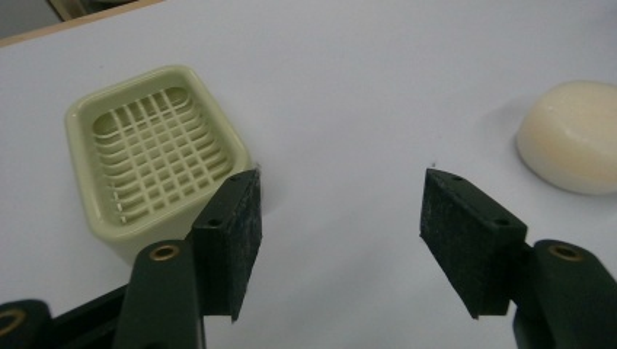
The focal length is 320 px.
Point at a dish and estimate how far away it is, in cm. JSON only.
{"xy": [156, 153], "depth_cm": 19.5}
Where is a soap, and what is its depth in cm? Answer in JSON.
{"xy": [575, 137], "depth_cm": 17.0}
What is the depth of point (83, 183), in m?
0.16
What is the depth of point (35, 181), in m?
0.21
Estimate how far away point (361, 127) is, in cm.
21.8
